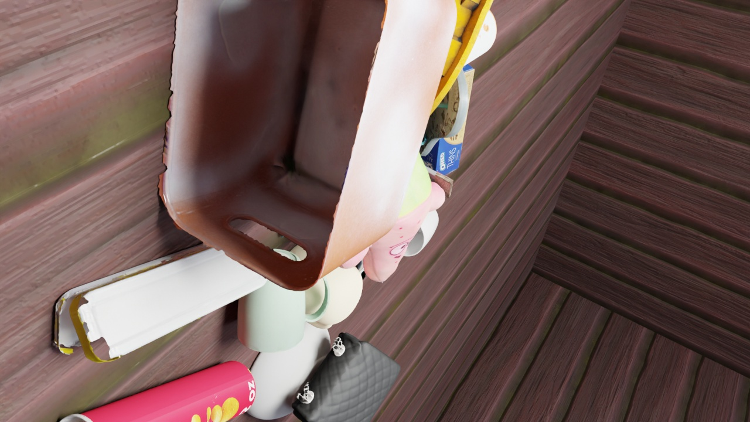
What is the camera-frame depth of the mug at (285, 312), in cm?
65.6
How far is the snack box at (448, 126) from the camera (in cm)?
88.9
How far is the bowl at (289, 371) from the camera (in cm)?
83.3
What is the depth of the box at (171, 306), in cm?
51.9
